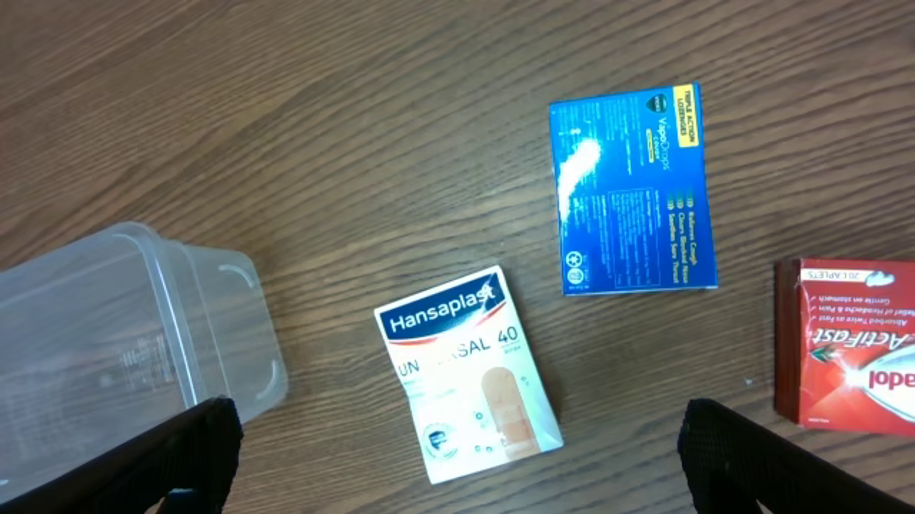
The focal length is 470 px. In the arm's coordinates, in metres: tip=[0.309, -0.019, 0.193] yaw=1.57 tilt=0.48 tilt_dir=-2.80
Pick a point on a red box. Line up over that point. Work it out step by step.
Red box: pixel (844, 299)
Where the gripper would land: (507, 325)
Offset right in the image ≈ 0.169 m
Offset up in the image ≈ 0.017 m
Image right, in the arm's axes = (cos(yaw), sin(yaw)) = (cos(1.57), sin(1.57)) = (0.001, 1.000)
Image up, in the arm's axes = (-sin(yaw), cos(yaw)) = (-1.000, 0.001)
Move = offset right × image right + offset up × image up = 0.169 × (0.001, 1.000) + 0.017 × (-1.000, 0.001) = (-0.017, 0.169) m
New position = tip + move = (0.309, -0.019) + (-0.017, 0.169) = (0.292, 0.150) m
Length of the move = √((-0.017)² + 0.169²) = 0.170 m
Lined up already (within 0.02 m)? 0.170 ≥ 0.02, so no
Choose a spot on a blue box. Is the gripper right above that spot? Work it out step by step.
Blue box: pixel (636, 243)
Where the gripper would land: (507, 325)
Offset right in the image ≈ 0.071 m
Offset up in the image ≈ 0.046 m
Image right, in the arm's axes = (cos(yaw), sin(yaw)) = (cos(1.57), sin(1.57)) = (0.001, 1.000)
Image up, in the arm's axes = (-sin(yaw), cos(yaw)) = (-1.000, 0.001)
Move = offset right × image right + offset up × image up = 0.071 × (0.001, 1.000) + 0.046 × (-1.000, 0.001) = (-0.046, 0.071) m
New position = tip + move = (0.309, -0.019) + (-0.046, 0.071) = (0.263, 0.052) m
Length of the move = √((-0.046)² + 0.071²) = 0.085 m
Lined up (within 0.02 m)? 0.085 ≥ 0.02, so no
